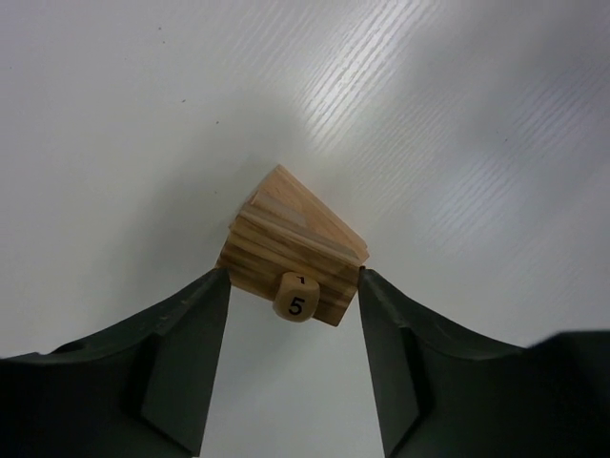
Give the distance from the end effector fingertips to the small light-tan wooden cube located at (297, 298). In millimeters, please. 9
